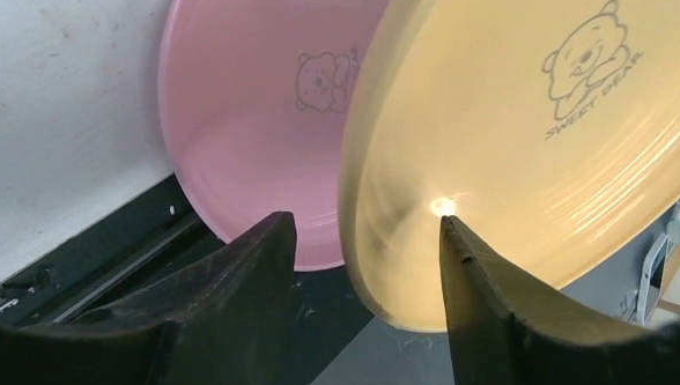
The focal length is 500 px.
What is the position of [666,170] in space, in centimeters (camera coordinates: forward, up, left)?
(20.4, 0.9, -14.1)

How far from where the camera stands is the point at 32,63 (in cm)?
19.8

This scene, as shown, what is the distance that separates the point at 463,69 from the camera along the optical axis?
12.3 cm

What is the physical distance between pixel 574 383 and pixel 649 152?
0.188m

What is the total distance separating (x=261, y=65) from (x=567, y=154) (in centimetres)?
14.8

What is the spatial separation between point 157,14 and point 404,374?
30.6 cm

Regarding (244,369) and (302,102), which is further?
(302,102)

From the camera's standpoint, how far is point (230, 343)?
0.090 m

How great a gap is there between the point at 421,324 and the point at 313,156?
0.137 meters

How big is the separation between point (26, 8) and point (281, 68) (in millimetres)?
107

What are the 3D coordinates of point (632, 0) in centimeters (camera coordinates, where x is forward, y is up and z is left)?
(14.3, 5.9, -9.0)

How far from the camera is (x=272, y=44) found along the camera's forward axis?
24.7 cm

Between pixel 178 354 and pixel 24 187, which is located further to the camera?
pixel 24 187

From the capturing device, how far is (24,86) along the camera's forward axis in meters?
0.198

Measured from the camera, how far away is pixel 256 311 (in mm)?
107

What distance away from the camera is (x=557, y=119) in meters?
0.166

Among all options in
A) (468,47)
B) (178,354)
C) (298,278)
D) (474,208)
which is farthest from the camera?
(298,278)

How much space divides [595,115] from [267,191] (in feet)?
0.531

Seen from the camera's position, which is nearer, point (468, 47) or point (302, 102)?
point (468, 47)

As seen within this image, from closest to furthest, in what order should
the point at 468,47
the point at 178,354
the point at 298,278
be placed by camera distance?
the point at 178,354, the point at 468,47, the point at 298,278

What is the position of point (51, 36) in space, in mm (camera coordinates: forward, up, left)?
(199, 61, 111)

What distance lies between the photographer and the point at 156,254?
0.817 feet

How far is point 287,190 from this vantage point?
275mm
